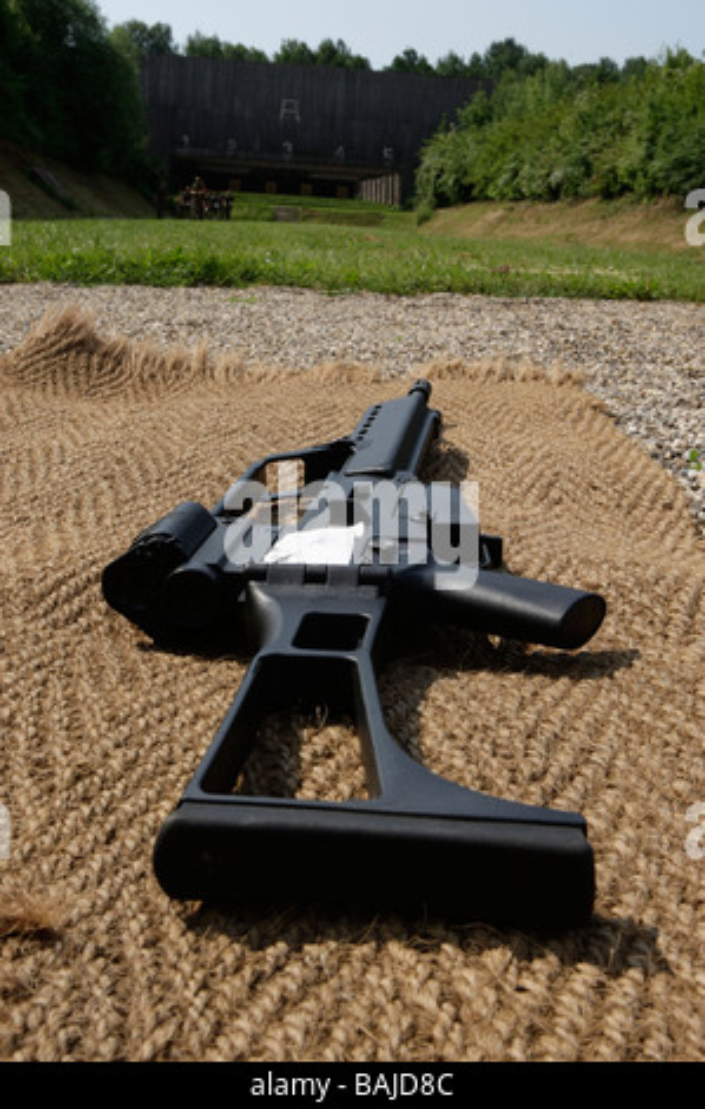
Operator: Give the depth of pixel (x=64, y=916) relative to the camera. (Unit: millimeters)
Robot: Pixel (x=64, y=916) sits about 685 mm away.
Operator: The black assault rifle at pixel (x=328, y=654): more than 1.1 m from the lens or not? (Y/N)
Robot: N.
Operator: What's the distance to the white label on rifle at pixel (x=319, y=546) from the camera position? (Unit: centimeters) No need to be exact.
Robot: Roughly 89 cm.
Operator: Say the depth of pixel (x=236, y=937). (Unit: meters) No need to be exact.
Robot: Maybe 0.68 m.
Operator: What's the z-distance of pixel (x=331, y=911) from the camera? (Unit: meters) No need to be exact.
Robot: Depth: 0.69 m.
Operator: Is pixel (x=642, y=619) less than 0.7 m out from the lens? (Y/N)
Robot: N.
